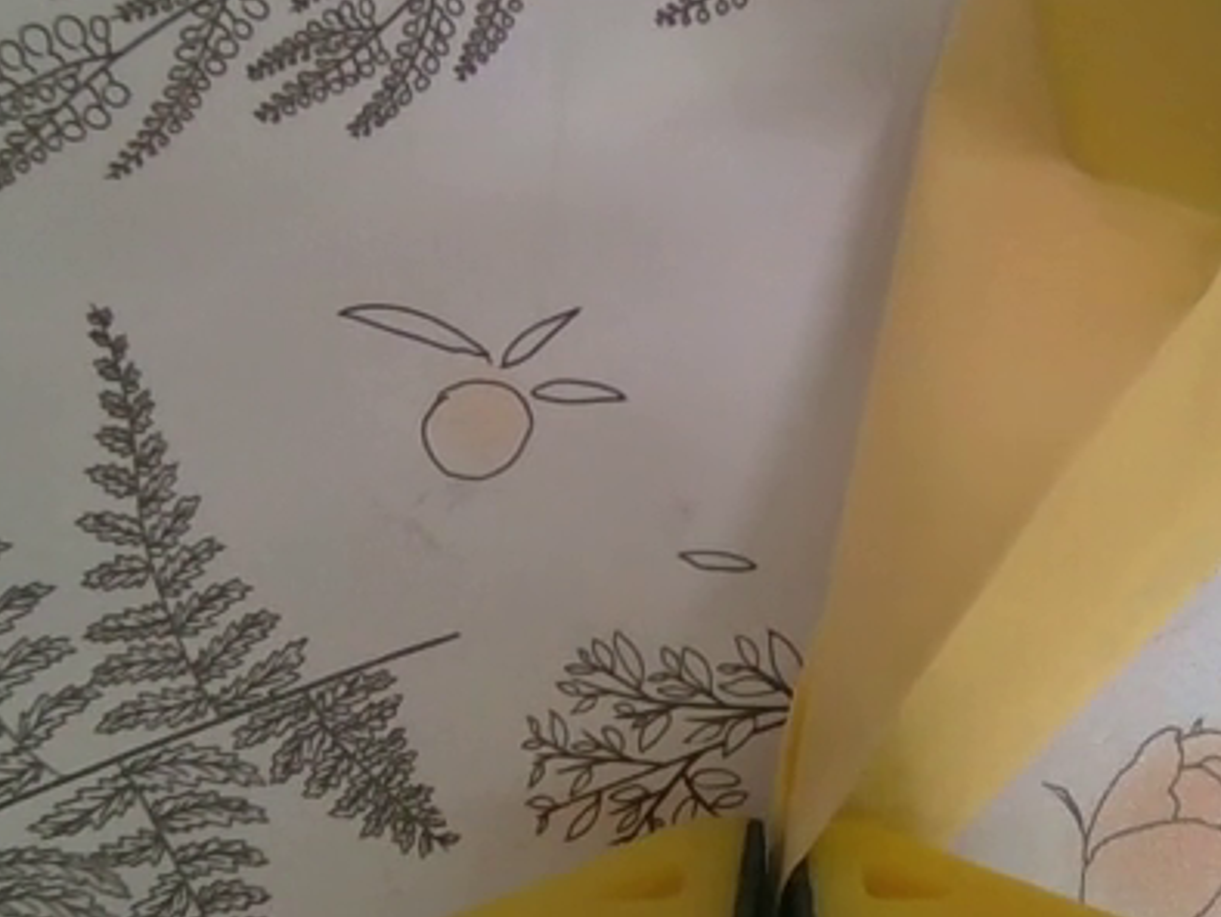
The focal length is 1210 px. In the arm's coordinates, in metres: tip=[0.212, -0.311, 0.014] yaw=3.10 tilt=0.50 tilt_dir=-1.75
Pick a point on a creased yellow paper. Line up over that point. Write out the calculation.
Creased yellow paper: pixel (1110, 367)
Where the gripper would land: (776, 865)
Gap right in the picture ≈ 0.025 m
Gap up in the picture ≈ 0.039 m
Picture right, in the arm's axes = (cos(yaw), sin(yaw)) = (cos(3.10), sin(3.10)) = (-0.999, 0.042)
Picture up, in the arm's axes = (-sin(yaw), cos(yaw)) = (-0.042, -0.999)
Move = gap right × picture right + gap up × picture up = 0.025 × (-0.999, 0.042) + 0.039 × (-0.042, -0.999) = (-0.027, -0.038) m
New position = tip + move = (0.212, -0.311) + (-0.027, -0.038) = (0.185, -0.349) m
Length of the move = √((-0.027)² + (-0.038)²) = 0.047 m
Lined up before the move (within 0.02 m)? 0.047 ≥ 0.02, so no
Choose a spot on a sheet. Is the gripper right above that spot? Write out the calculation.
Sheet: pixel (314, 342)
Where the gripper would land: (776, 865)
Gap right in the picture ≈ -0.036 m
Gap up in the picture ≈ 0.043 m
Picture right, in the arm's axes = (cos(yaw), sin(yaw)) = (cos(3.10), sin(3.10)) = (-0.999, 0.042)
Picture up, in the arm's axes = (-sin(yaw), cos(yaw)) = (-0.042, -0.999)
Move = gap right × picture right + gap up × picture up = -0.036 × (-0.999, 0.042) + 0.043 × (-0.042, -0.999) = (0.034, -0.044) m
New position = tip + move = (0.212, -0.311) + (0.034, -0.044) = (0.246, -0.355) m
Length of the move = √(0.034² + (-0.044)²) = 0.056 m
Lined up (within 0.02 m)? 0.056 ≥ 0.02, so no
